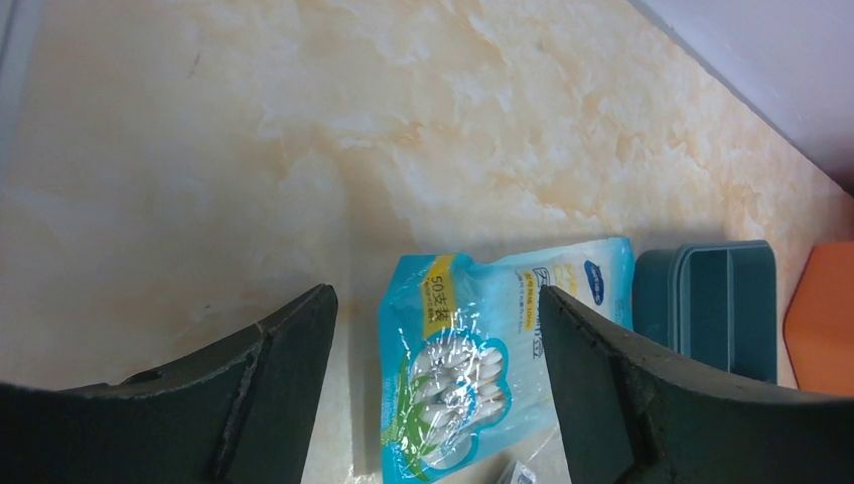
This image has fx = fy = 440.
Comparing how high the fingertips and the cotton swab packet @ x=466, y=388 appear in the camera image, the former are higher.
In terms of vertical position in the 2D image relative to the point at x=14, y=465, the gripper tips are further up.
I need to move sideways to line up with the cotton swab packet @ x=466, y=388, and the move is 1.3cm to the right.
